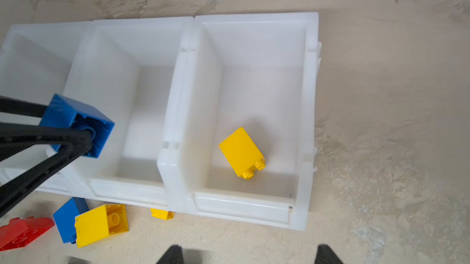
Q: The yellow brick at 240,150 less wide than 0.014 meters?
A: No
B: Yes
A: A
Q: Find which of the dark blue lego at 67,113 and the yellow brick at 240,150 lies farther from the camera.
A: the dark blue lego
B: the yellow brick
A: B
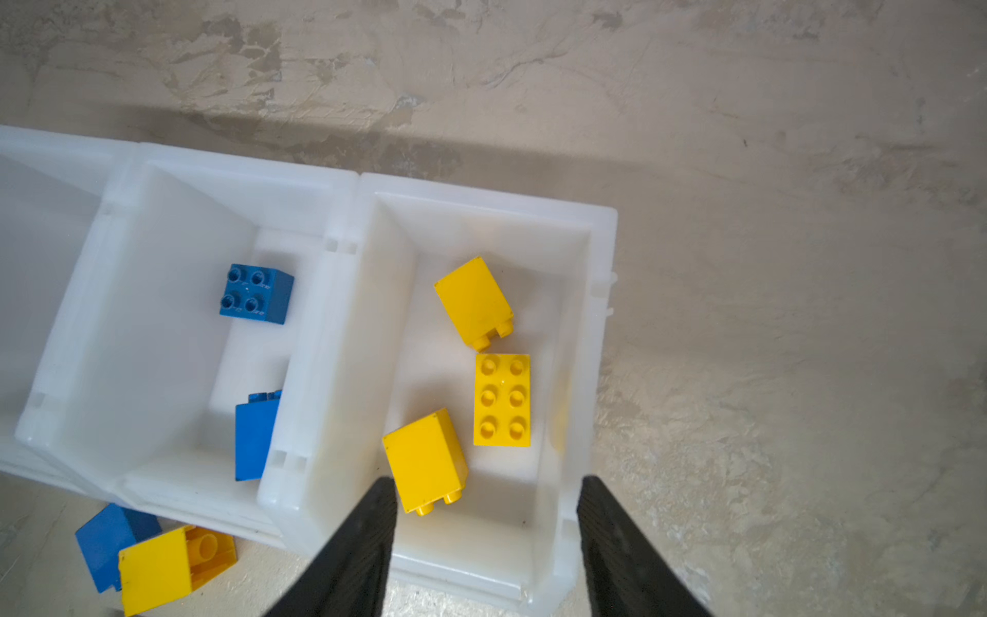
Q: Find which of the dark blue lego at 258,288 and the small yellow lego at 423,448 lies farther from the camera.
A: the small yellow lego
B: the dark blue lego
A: B
